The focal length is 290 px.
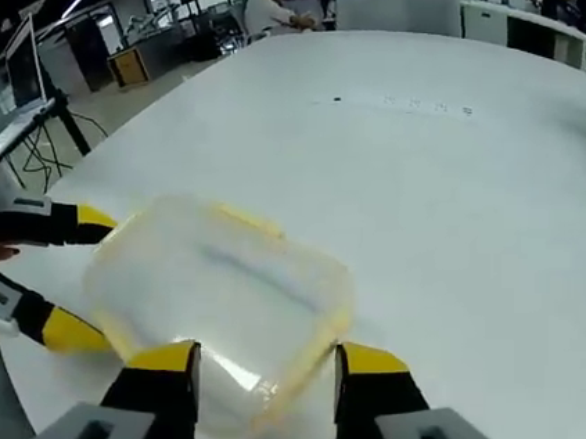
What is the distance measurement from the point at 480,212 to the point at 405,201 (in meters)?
0.077

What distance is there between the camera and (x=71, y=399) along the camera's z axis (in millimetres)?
160

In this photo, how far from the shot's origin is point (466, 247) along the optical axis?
21.4cm

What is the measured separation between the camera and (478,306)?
0.178 meters

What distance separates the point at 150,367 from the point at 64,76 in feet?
20.077

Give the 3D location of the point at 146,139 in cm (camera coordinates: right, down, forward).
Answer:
(-27.5, -15.0, 48.3)

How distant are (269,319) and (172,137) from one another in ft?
1.276

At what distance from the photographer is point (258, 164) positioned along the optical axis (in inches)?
13.67

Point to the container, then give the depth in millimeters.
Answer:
(214, 299), 205 millimeters

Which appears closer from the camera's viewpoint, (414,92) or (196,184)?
(196,184)

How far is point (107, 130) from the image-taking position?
2.425m

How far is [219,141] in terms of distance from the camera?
0.408 metres

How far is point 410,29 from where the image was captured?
2.432 feet

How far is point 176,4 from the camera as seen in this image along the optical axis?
135.13 inches

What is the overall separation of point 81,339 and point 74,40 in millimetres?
6135

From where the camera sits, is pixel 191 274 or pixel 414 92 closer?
pixel 191 274

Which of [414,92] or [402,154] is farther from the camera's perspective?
[414,92]

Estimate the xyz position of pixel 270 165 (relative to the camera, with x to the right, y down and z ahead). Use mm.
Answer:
(-26, -64, 341)
